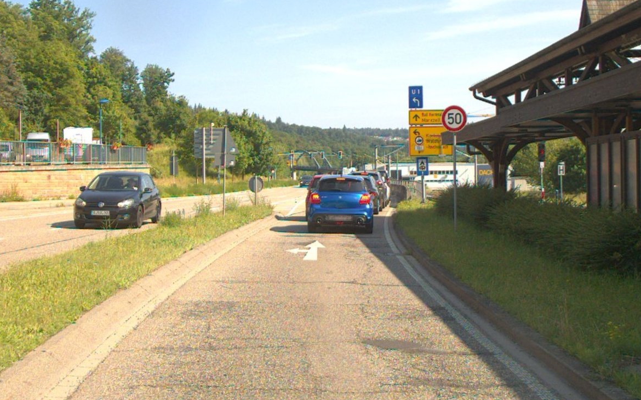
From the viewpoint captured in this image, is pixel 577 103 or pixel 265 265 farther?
pixel 577 103

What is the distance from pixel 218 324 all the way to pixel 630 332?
3783 mm

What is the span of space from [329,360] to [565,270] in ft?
19.9

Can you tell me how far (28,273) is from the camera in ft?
34.3

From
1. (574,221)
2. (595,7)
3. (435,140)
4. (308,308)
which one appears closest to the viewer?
(308,308)

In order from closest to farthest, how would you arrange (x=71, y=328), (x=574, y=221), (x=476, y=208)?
1. (x=71, y=328)
2. (x=574, y=221)
3. (x=476, y=208)

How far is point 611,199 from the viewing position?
14135 millimetres

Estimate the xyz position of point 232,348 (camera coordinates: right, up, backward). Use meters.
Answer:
(-0.74, -1.18, -7.41)

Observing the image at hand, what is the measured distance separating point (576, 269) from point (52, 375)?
8483 mm

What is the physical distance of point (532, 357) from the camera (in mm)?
7272

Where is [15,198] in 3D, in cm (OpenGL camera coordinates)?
(-1277, 7, -3668)

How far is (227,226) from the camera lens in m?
20.9

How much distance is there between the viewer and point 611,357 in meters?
6.52

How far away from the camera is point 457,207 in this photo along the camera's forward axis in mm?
26062

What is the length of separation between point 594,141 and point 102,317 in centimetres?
1161

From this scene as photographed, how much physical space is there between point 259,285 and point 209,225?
9.14m

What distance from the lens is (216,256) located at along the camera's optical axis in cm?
1531

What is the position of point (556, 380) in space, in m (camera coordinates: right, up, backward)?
(1.73, -1.26, -6.59)

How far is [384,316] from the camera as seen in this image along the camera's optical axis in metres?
9.21

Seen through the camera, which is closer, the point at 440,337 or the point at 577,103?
the point at 440,337

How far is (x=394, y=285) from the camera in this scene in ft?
38.6

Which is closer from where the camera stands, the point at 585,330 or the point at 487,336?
the point at 585,330

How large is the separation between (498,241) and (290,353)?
10.3 metres
